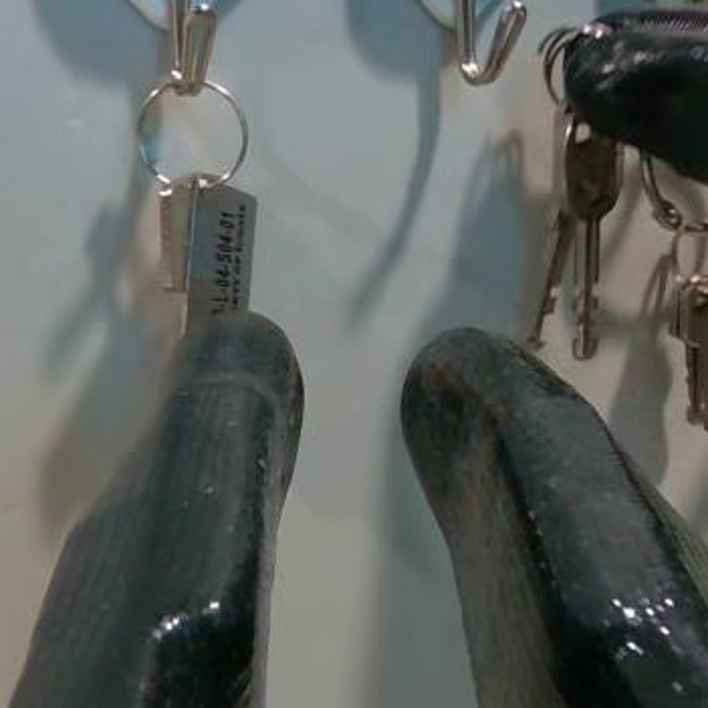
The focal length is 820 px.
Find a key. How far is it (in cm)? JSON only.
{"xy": [702, 311], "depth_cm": 20.7}
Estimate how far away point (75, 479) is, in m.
0.169
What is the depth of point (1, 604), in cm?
17.1
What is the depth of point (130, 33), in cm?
15.4
